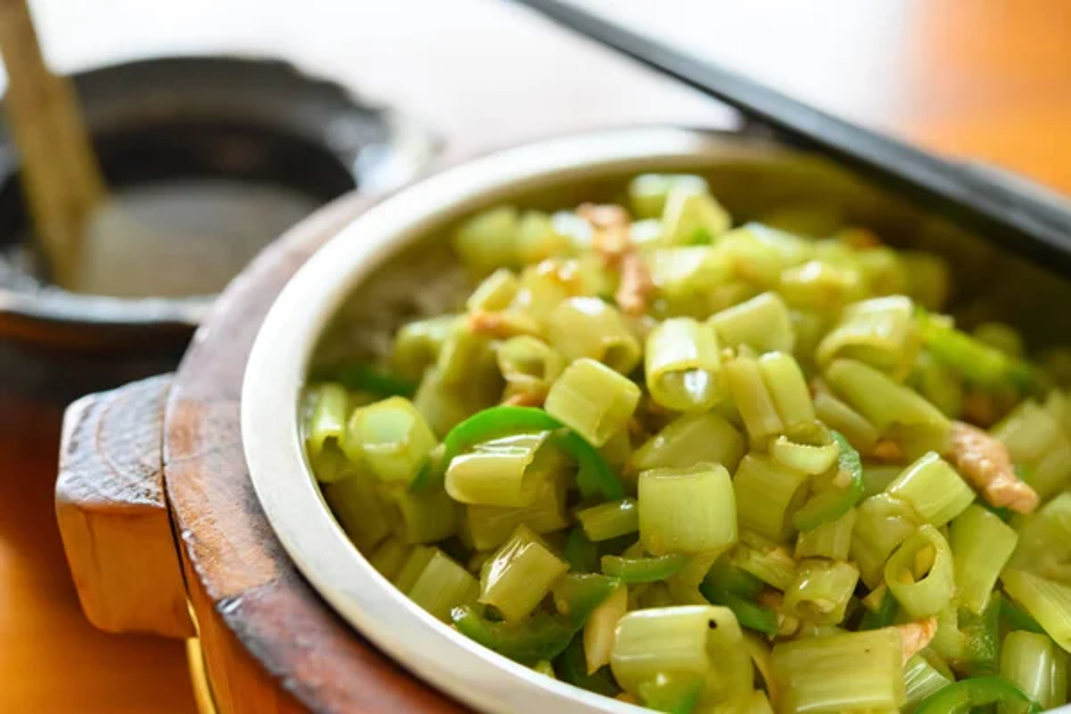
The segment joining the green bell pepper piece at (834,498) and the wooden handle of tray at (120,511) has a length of 14 centimetres.
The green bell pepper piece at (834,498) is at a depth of 35 centimetres.
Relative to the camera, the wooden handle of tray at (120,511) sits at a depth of 35 centimetres.
